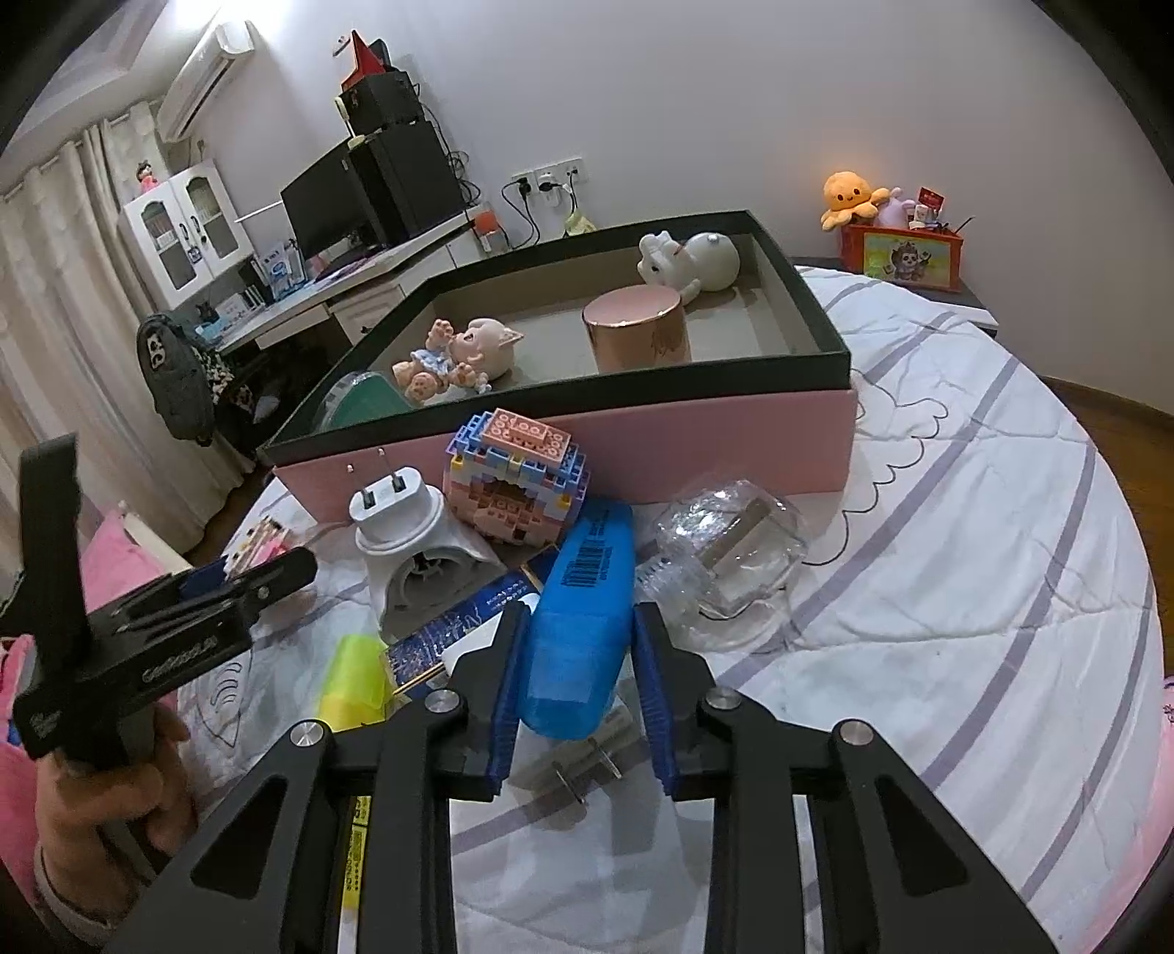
Q: In the picture, would the yellow-green block near (353, 679) be moved right or left to get to the white figurine?
(A) right
(B) left
A: (A)
Q: Which side is the rose-gold tin near (635, 331) on compared to the yellow-green block near (353, 679) in the image, right or left?
(A) left
(B) right
A: (B)
Q: Horizontally in the photo, is the path from the white figurine to the white plug adapter to the right or to the left?
(A) left
(B) right
A: (A)
Q: For a robot that picked up the blue rectangular case near (584, 624), which way would it carry it to reach the yellow-green block near (353, 679), left or right in the frame?
(A) right
(B) left
A: (B)
Q: To head to the blue rectangular case near (584, 624), should the rose-gold tin near (635, 331) move down or up in the image?
(A) up
(B) down
A: (B)
